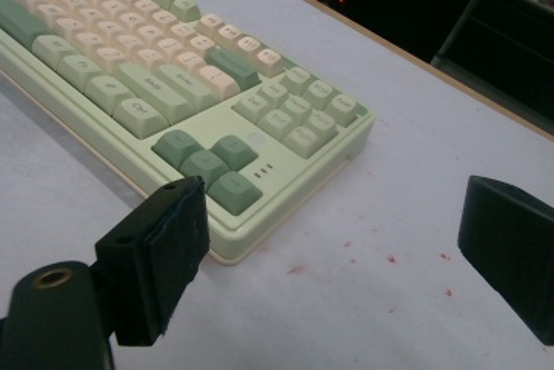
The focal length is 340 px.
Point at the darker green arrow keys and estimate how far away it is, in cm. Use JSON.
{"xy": [206, 164], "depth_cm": 15.8}
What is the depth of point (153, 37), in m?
0.220
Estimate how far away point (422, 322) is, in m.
0.171
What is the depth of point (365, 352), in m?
0.150
